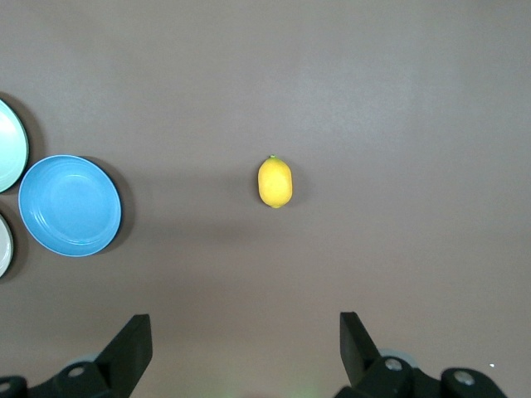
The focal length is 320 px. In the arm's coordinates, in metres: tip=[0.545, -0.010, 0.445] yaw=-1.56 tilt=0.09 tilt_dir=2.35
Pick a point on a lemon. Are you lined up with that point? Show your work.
Lemon: pixel (275, 188)
Where the gripper would land: (274, 194)
Offset right in the image ≈ 0.003 m
Offset up in the image ≈ 0.010 m
Image right, in the arm's axes = (cos(yaw), sin(yaw)) = (cos(-1.56), sin(-1.56)) = (0.011, -1.000)
Image up, in the arm's axes = (-sin(yaw), cos(yaw)) = (1.000, 0.011)
Move = offset right × image right + offset up × image up = 0.003 × (0.011, -1.000) + 0.010 × (1.000, 0.011) = (0.010, -0.003) m
Target = tip + move = (0.545, -0.010) + (0.010, -0.003) = (0.555, -0.013) m
Distance to move = √(0.010² + (-0.003)²) = 0.010 m
Lined up (within 0.02 m)? 0.010 < 0.02, so yes
